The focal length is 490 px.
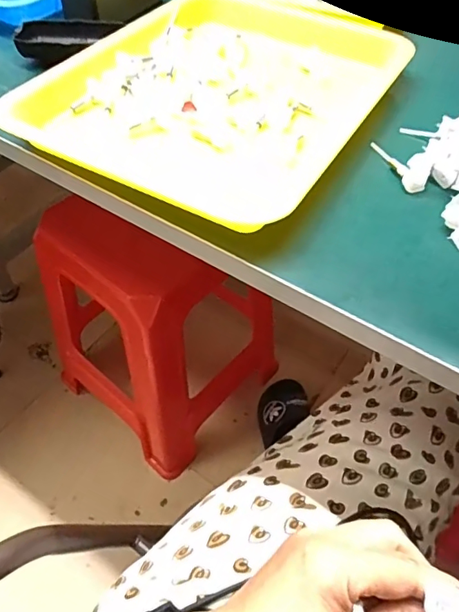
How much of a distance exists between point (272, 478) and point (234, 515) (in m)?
0.048

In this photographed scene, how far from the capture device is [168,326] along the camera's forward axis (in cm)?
69.9

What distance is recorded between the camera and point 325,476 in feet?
1.445

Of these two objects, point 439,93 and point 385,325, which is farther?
point 439,93

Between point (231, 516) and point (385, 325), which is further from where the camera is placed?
point (231, 516)

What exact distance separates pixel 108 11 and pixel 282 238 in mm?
375

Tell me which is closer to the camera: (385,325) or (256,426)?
(385,325)

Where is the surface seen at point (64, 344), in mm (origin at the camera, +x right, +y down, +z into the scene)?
(-322, 75, 946)

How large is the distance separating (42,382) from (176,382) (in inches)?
17.79

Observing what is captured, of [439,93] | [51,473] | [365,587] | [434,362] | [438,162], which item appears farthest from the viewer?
[51,473]

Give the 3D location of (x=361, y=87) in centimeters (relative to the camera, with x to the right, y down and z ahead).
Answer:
(12.4, -20.5, 45.7)

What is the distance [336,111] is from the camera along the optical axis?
17.05 inches

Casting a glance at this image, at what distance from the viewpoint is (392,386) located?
54.2 centimetres

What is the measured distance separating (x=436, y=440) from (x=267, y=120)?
342mm

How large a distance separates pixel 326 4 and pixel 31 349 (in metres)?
0.944

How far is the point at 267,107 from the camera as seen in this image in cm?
44.3

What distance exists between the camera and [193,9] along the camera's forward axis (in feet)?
1.717

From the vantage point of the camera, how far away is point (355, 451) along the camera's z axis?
46.2 cm

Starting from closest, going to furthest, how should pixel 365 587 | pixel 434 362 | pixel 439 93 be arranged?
pixel 365 587 < pixel 434 362 < pixel 439 93

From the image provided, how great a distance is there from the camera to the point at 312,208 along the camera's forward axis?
359 millimetres

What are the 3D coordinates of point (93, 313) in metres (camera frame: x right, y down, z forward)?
(-0.305, 0.017, 1.088)

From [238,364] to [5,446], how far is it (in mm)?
522

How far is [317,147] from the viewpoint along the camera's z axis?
15.62 inches
